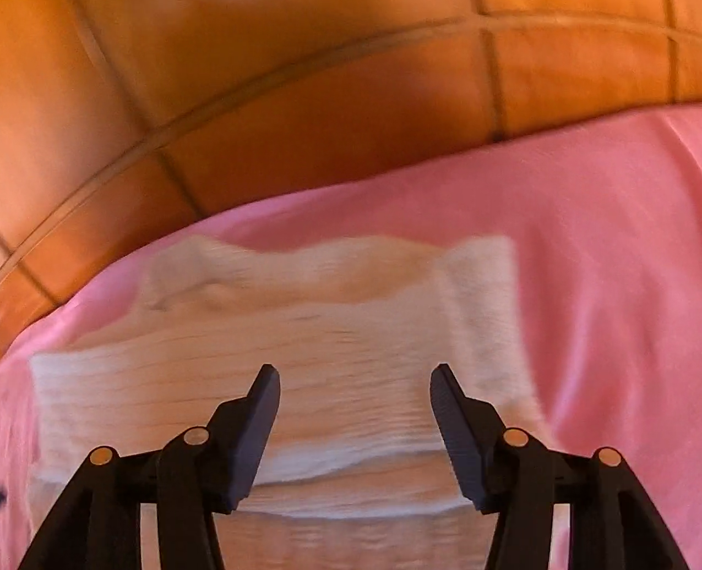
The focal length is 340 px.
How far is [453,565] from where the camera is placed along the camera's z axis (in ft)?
0.31

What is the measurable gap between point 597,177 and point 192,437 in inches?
11.96

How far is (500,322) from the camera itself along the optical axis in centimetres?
16.2

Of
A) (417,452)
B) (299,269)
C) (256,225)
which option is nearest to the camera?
(417,452)

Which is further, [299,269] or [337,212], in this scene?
[337,212]

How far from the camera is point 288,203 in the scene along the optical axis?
33.9 cm

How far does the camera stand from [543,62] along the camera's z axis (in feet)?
0.88

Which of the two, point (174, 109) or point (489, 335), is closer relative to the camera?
point (489, 335)

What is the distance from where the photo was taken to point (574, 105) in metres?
0.30

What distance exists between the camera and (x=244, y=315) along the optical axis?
0.19 metres

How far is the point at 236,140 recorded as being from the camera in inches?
12.10

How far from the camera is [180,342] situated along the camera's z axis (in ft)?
0.62

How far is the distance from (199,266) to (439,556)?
0.790ft

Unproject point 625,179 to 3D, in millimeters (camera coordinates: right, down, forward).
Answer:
(224, -88, 201)

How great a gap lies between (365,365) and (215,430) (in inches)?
3.30

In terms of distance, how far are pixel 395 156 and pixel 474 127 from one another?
3.77 inches

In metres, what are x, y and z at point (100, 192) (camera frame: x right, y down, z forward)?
(-0.294, -0.110, 0.311)
